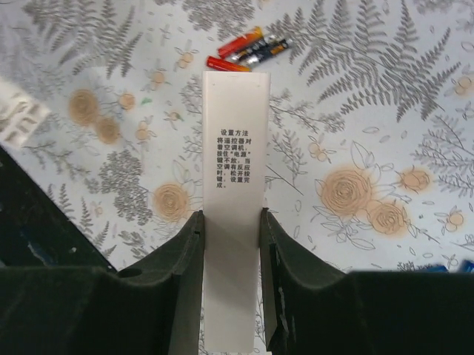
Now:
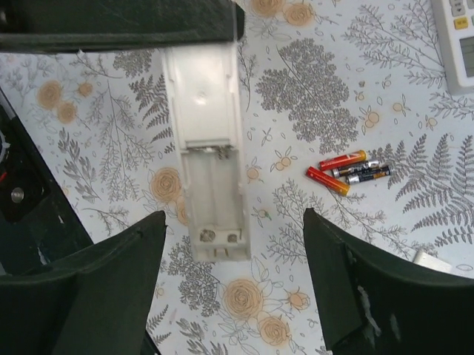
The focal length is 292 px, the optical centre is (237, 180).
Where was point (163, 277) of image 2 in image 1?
[99, 197]
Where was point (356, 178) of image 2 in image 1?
[255, 58]
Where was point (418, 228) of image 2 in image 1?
[324, 99]
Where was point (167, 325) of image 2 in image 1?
[112, 239]
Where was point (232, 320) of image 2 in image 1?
[165, 223]
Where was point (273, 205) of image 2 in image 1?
[183, 106]
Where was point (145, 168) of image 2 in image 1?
[60, 95]
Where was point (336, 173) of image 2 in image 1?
[235, 57]
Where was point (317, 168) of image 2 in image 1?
[217, 56]
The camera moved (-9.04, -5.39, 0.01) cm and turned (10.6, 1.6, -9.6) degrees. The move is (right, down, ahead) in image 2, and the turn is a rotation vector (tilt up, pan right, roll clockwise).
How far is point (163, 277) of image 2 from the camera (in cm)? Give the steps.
In image 1: (99, 197)
Lens distortion: small
Corrected for the turn = (99, 197) rotated by (-10.6, -1.6, 9.6) degrees = (80, 228)
Shift in x = 80 − 163 = -83 px
Pixels from centre = 80 − 237 = -157 px
Depth = (focal length × move right − pixels from centre × move ahead) ÷ shift = (292 × (-9.04) − (-157) × 0.01) ÷ (-83) = (-2639.68 − (-1.57)) ÷ (-83) = -2638.11 ÷ (-83) = 31.8 cm
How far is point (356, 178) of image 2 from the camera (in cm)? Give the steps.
In image 1: (255, 58)
Lens distortion: small
Corrected for the turn = (255, 58) rotated by (-10.6, -1.6, 9.6) degrees = (261, 121)
Shift in x = 261 − 356 = -95 px
Pixels from centre = 261 − 237 = 24 px
Depth = (focal length × move right − pixels from centre × move ahead) ÷ shift = (292 × (-9.04) − 24 × 0.01) ÷ (-95) = (-2639.68 − 0.24) ÷ (-95) = -2639.92 ÷ (-95) = 27.8 cm
